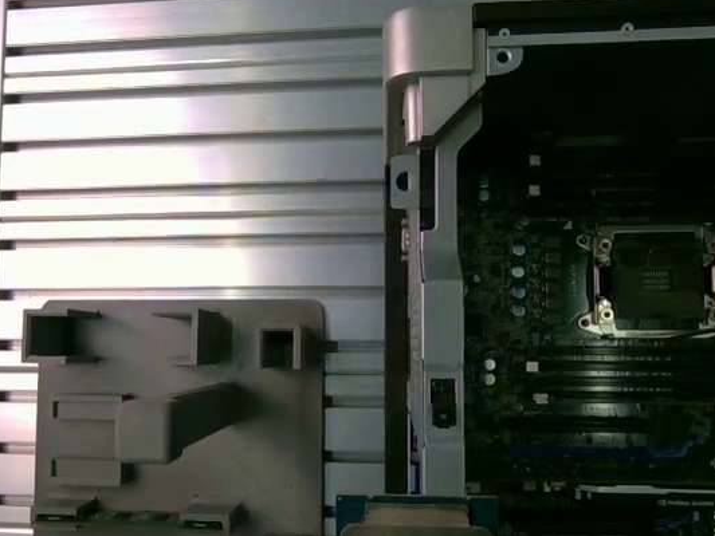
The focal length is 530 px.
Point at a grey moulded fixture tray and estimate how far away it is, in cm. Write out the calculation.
Pixel: (179, 477)
Endpoints: (38, 444), (322, 444)
Apparent span = 322 - 38 = 284 px
Physical span ~ 21.2 cm
Distance = focal length * physical span / apparent span = 530 * 21.2 / 284 = 39.6 cm
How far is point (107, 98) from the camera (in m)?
0.411
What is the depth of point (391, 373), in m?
0.362
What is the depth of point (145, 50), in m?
0.409
